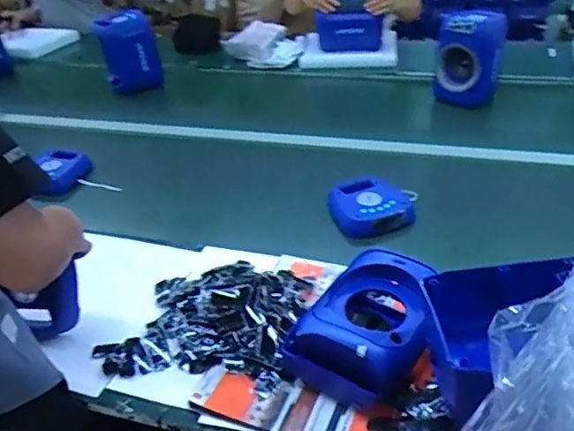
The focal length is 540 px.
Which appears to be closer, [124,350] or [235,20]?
[124,350]

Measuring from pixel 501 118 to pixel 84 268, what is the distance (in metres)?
1.26

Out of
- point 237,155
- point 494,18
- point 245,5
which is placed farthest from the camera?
point 245,5

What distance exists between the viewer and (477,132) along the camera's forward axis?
1.63 m

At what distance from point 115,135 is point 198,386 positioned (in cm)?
83.2

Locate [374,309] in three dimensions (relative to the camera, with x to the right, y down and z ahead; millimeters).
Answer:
(150, 160, 914)

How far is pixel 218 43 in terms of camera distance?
1.71 m

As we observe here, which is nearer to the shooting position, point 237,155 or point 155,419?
point 155,419

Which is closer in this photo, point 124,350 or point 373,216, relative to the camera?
point 124,350

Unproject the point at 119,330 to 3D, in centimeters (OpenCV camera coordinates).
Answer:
(-27.2, 18.7, 87.3)

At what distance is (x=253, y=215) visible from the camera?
171.4 cm

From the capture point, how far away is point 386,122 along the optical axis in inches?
64.70

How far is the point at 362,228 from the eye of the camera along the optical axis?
107.6 cm

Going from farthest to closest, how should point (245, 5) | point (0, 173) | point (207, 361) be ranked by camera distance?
point (245, 5) → point (207, 361) → point (0, 173)

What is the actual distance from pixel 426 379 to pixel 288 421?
0.21 meters

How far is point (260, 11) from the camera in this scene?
2648 millimetres

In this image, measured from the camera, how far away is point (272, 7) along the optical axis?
268.7 centimetres

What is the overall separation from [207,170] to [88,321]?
0.78 metres

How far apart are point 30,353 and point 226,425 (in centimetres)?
28.3

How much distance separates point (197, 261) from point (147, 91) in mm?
846

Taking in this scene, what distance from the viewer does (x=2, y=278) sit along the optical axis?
1.727ft

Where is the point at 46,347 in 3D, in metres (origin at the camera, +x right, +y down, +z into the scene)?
(-0.387, 0.212, 0.863)

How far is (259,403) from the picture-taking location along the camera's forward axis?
2.523ft
